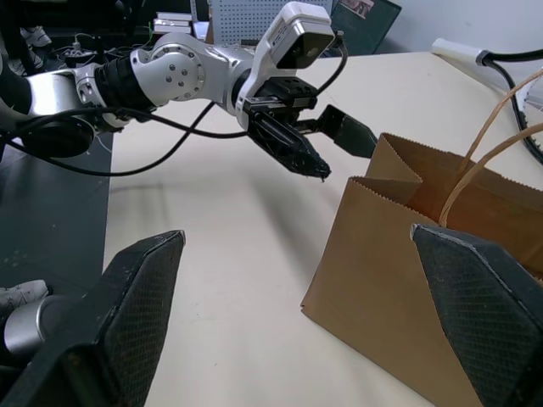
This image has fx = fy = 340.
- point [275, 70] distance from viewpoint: 282 mm
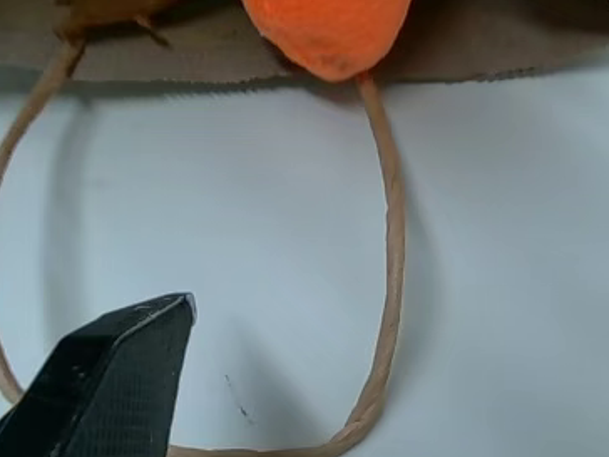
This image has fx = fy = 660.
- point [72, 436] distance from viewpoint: 66 mm
